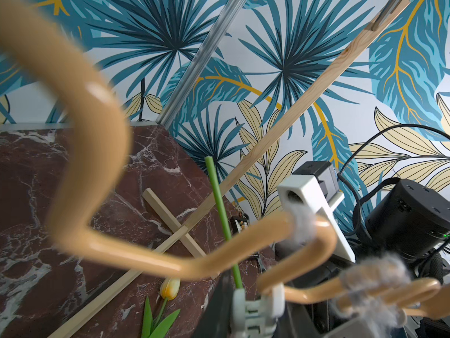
Please state the horizontal and vertical adjustment that aligns the gripper's axis with the yellow tulip. Round it.
Answer: Approximately 6 inches to the left and 11 inches down.
Give me the range from the camera to the yellow tulip. Round it.
Answer: 14 inches, roughly.
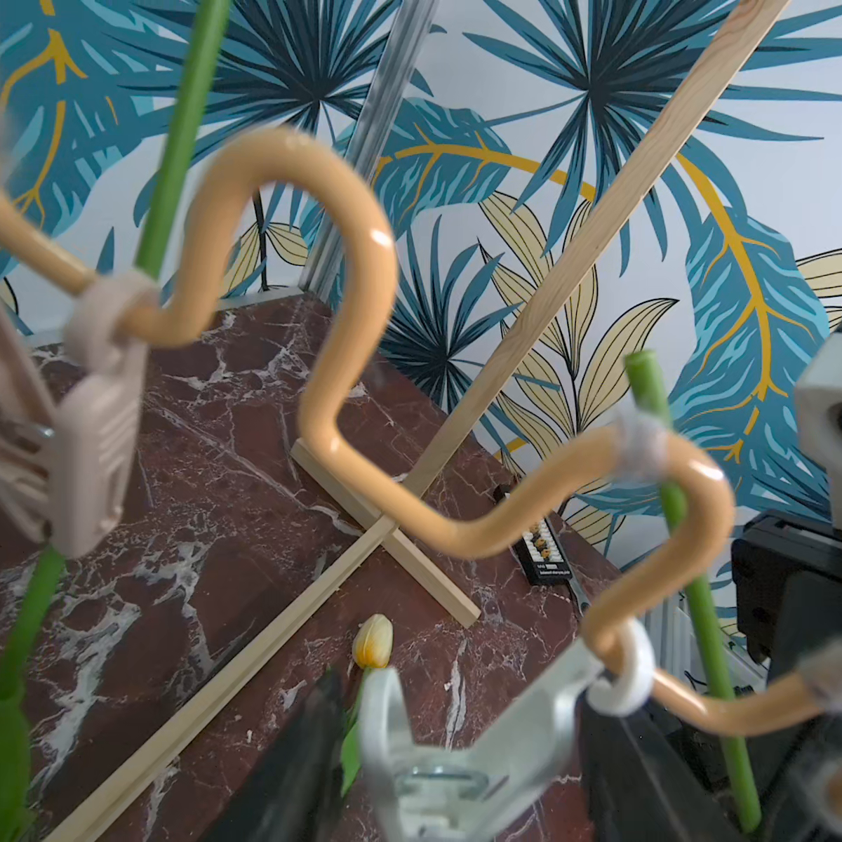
Give me the range from the camera to the yellow tulip near 374,638. Round it.
Answer: 16 inches, roughly.
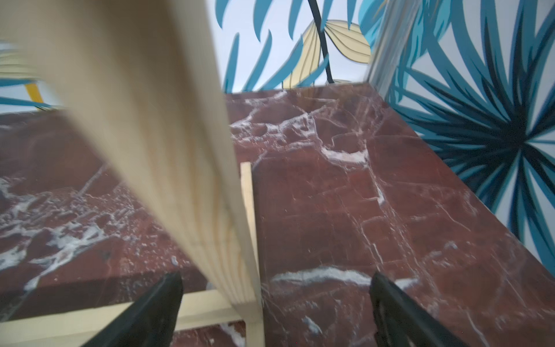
Give me the range from the camera to the stem. Round it.
Answer: 14 inches, roughly.
